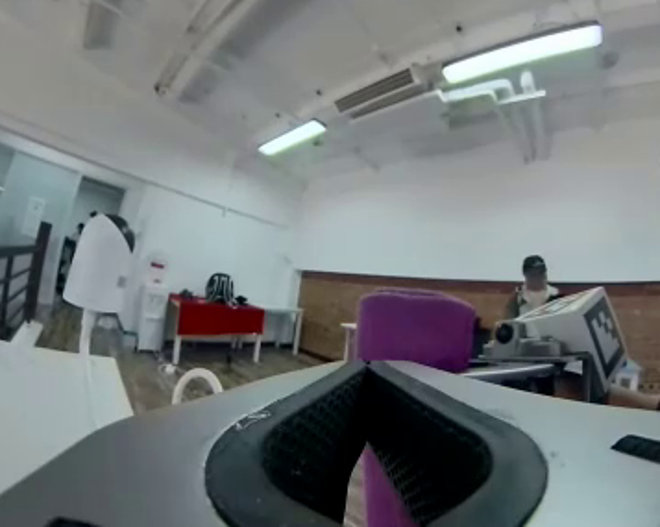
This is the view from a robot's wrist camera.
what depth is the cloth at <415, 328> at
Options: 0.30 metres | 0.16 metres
0.16 metres

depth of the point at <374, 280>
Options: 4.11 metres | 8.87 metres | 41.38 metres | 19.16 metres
4.11 metres

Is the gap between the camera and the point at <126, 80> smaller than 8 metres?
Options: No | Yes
Yes

